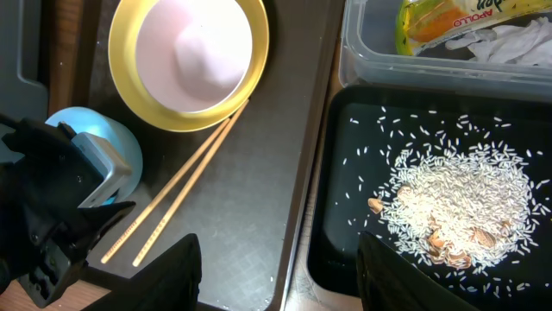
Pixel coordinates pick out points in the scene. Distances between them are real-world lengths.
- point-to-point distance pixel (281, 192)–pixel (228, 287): 0.13 m.
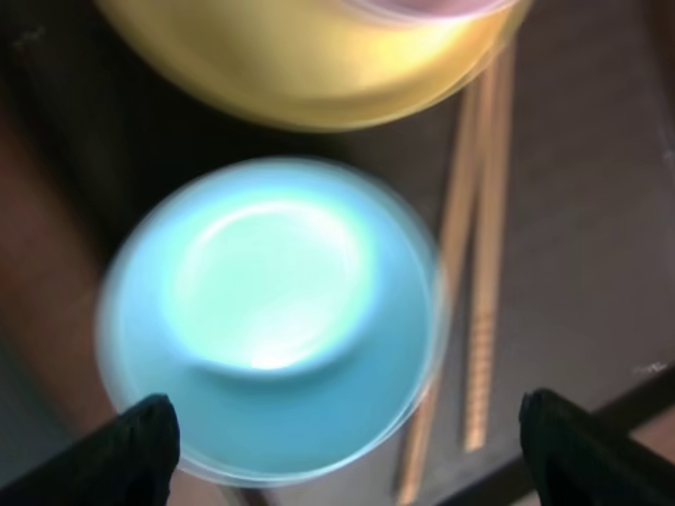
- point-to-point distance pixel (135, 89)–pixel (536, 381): 0.24 m.
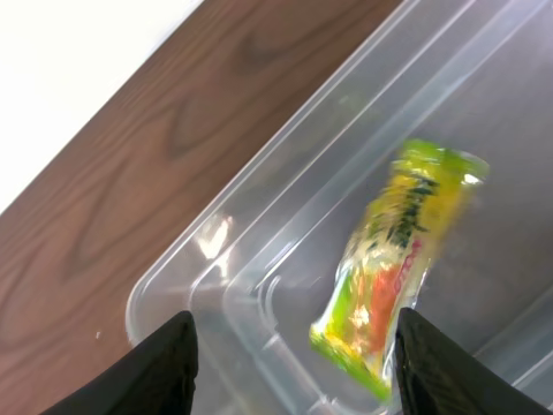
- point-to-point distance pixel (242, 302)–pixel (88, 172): 0.20 m.
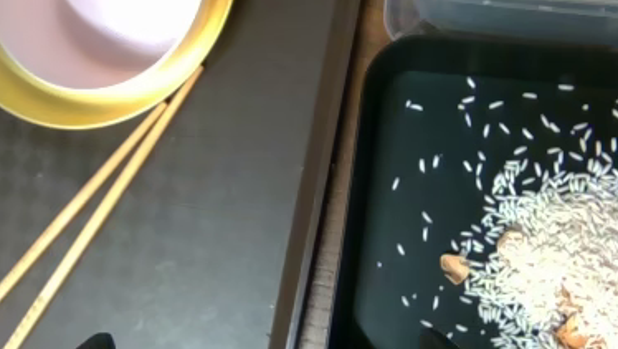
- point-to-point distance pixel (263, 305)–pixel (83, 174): 0.13 m.
